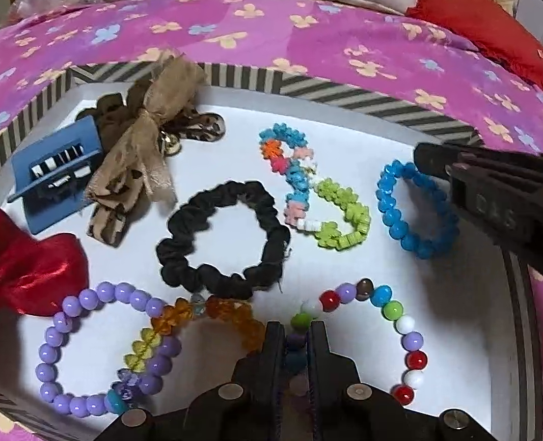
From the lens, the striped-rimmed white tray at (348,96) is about 19.8 cm away.
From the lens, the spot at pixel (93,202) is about 16.5 cm away.
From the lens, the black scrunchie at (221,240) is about 15.8 cm away.
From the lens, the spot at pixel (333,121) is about 21.4 cm away.
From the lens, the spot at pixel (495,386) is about 11.3 cm away.
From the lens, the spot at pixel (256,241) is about 15.8 cm away.
